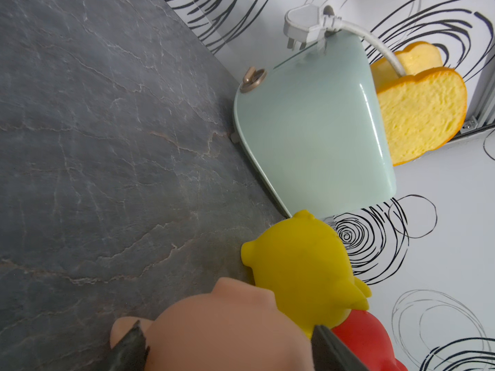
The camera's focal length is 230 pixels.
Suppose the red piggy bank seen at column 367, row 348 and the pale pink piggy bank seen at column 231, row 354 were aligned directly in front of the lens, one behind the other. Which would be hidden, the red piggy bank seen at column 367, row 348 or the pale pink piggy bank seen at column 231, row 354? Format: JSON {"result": "the red piggy bank"}
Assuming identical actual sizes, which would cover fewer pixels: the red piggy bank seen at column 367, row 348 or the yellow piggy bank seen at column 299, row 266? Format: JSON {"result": "the red piggy bank"}
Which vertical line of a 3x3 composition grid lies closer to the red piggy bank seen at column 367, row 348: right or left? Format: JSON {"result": "right"}
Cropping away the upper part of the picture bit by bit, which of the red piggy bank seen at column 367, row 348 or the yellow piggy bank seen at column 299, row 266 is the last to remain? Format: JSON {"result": "the red piggy bank"}
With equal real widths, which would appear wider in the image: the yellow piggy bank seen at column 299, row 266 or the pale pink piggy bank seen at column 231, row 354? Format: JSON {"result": "the pale pink piggy bank"}
